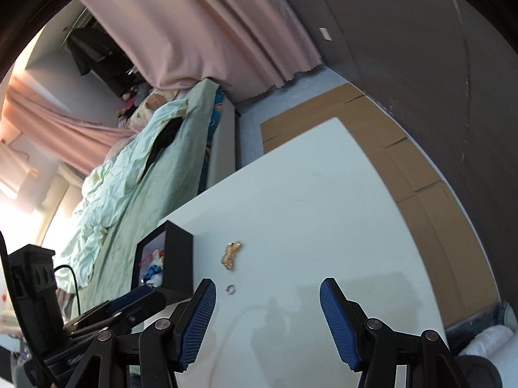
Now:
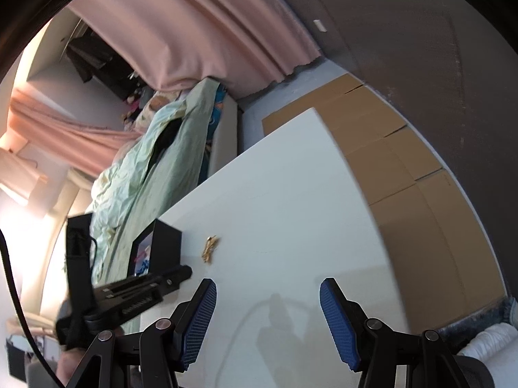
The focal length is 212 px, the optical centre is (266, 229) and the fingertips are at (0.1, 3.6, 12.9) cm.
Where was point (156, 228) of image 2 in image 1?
[169, 230]
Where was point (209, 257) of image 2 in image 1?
[232, 263]
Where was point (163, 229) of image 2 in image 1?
[175, 232]
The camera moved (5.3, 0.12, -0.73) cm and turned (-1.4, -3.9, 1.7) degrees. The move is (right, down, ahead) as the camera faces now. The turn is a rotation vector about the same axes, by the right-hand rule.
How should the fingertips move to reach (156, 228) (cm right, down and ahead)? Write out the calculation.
Same point in image 1: (169, 230)
Lens distortion: too large to triangulate
Depth ≈ 31.7 cm
Right of the camera ≈ -18.3 cm
Down from the camera ≈ -0.2 cm
Offset = (right, down, depth) − fingertips = (-18.3, -0.2, 31.7) − (0.1, 3.6, 12.9) = (-18.4, -3.8, 18.8) cm
Would closing now pinch that exact spot? no
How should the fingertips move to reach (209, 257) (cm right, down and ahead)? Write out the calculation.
Same point in image 1: (232, 263)
Lens distortion: small
Without the rotation = (232, 263) rotated by (1.4, 3.9, -1.7) degrees = (248, 258)
Parallax in x = 248 − 209 = 39 px
Pixels from centre = 248 − 266 = -18 px
Depth = (focal length × move right − pixels from centre × move ahead) ÷ parallax = (212 × 5.3 − (-18) × (-0.73)) ÷ 39 = (1123.6 − 13.14) ÷ 39 = 1110.46 ÷ 39 = 28.5 cm
Right of the camera ≈ -7.9 cm
Down from the camera ≈ 3.9 cm
Offset = (right, down, depth) − fingertips = (-7.9, 3.9, 28.5) − (0.1, 3.6, 12.9) = (-8.0, 0.3, 15.6) cm
Would closing now pinch that exact spot? no
